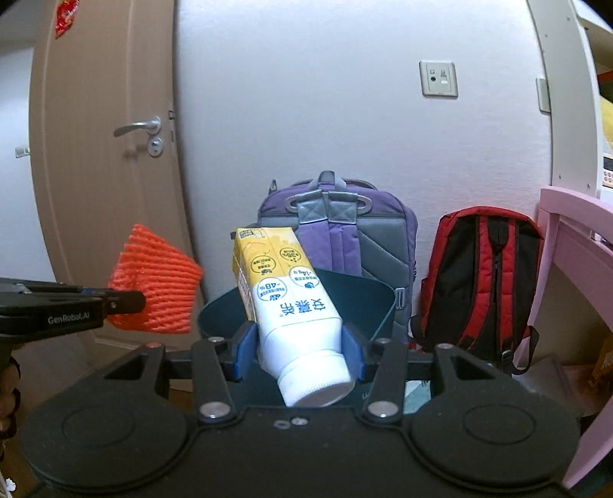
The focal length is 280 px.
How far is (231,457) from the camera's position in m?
0.04

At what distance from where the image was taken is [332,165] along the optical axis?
0.66m

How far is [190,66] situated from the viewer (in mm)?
665

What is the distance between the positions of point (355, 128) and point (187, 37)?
606 millimetres

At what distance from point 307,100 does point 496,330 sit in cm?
68.8

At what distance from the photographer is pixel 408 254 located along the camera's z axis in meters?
0.49

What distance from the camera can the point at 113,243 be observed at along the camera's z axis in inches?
32.03

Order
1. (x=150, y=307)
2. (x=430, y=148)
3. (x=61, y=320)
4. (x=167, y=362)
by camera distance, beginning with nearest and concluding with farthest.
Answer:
(x=167, y=362), (x=61, y=320), (x=150, y=307), (x=430, y=148)

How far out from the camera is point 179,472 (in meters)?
0.04

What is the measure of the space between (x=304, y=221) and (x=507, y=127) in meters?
0.52

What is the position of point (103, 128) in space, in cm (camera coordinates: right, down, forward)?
(-62.1, -41.4, 67.1)

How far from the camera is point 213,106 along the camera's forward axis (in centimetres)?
69.6

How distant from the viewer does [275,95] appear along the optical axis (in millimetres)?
636

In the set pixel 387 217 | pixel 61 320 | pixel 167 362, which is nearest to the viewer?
pixel 167 362

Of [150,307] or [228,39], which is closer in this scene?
[150,307]

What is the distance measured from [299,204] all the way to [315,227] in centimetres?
4.9

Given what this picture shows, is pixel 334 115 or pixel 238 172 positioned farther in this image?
pixel 238 172

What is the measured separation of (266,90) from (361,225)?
17.78 inches

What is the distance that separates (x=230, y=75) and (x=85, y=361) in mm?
1544

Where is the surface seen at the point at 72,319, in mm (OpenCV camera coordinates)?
(-134, 35, 125)

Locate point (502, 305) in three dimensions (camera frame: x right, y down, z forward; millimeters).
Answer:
(435, 99, 495)

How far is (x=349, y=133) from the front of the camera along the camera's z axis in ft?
2.02
